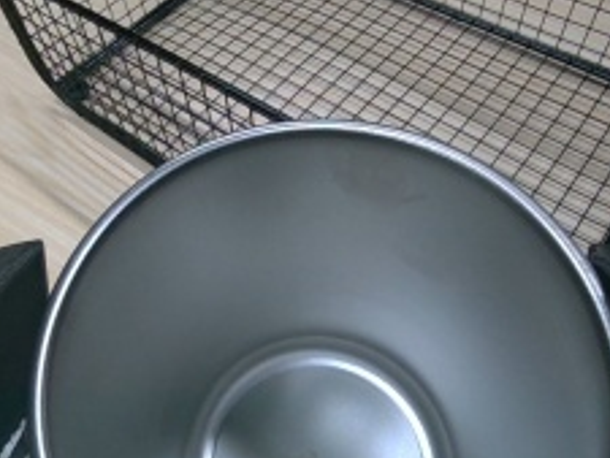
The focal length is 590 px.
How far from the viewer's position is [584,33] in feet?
1.24

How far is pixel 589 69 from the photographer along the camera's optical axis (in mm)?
351

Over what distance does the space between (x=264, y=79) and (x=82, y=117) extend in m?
0.12

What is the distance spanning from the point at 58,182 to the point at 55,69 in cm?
9.3

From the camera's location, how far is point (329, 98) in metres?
0.35

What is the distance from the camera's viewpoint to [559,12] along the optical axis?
0.39 metres

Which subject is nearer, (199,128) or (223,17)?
(199,128)

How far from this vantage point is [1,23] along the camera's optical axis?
1.353ft

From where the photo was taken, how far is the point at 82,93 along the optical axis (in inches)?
14.36

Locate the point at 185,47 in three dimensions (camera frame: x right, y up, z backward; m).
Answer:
(-0.079, 0.120, -0.382)

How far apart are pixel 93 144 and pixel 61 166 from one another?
2.3 cm

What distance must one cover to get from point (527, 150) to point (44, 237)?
0.27 metres

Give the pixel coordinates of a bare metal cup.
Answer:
(329,350)

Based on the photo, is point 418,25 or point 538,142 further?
point 418,25

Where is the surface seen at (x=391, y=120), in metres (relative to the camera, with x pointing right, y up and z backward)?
(0.048, 0.062, -0.339)

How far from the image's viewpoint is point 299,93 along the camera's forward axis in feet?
1.16

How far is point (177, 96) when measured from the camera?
0.36m
